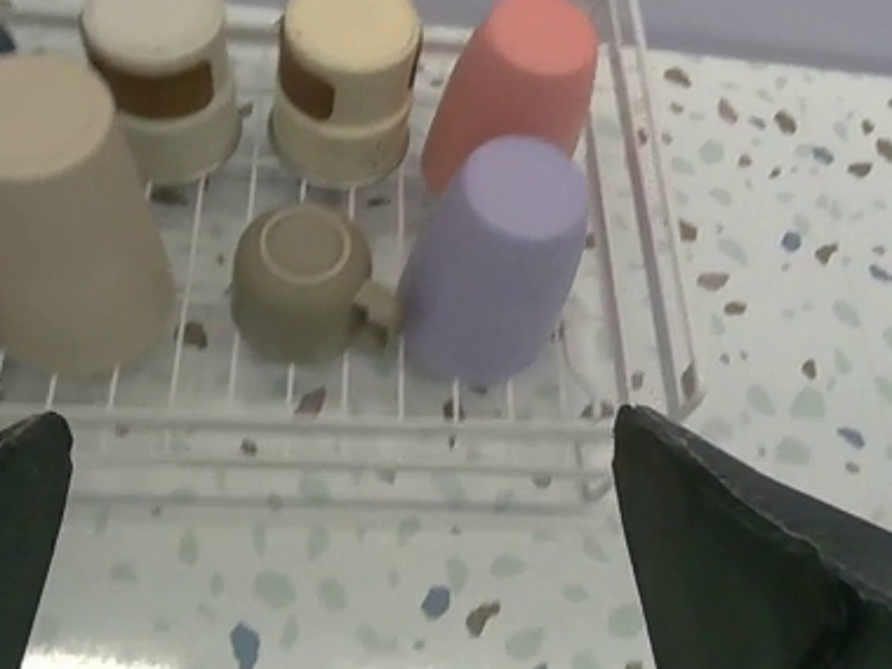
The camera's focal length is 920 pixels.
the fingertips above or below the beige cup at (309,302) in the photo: below
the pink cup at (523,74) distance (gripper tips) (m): 0.287
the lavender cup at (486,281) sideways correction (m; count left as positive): -0.047
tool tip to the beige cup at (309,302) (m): 0.248
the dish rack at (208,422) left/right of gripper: left
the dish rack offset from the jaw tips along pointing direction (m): 0.143
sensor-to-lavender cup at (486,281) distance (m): 0.375
